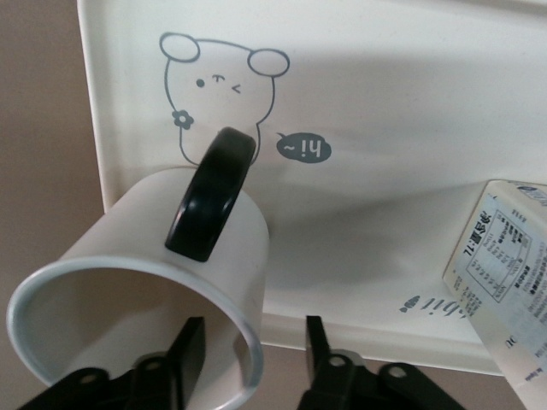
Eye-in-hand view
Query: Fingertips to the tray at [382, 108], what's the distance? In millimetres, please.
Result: About 127 mm.
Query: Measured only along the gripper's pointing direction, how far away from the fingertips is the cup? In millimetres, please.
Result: About 8 mm.
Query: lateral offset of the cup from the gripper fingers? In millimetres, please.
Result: Left 75 mm.
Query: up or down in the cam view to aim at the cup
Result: Up.
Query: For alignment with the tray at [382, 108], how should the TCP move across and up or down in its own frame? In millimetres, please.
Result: Right 62 mm; up 111 mm.
